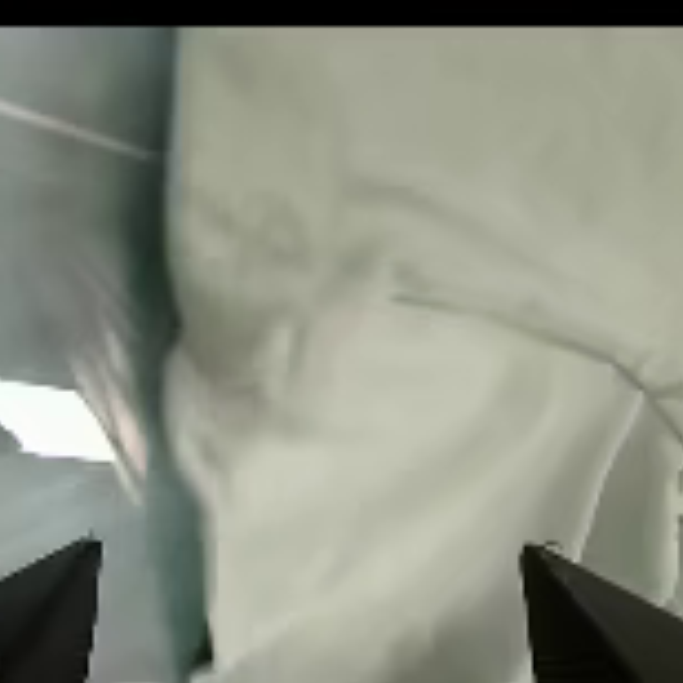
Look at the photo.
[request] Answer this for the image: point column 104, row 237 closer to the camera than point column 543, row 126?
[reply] Yes
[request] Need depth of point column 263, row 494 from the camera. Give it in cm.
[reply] 22.3
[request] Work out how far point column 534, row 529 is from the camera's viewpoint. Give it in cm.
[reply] 31.0
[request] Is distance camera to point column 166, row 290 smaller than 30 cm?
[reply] Yes
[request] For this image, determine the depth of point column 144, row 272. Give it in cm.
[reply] 17.8
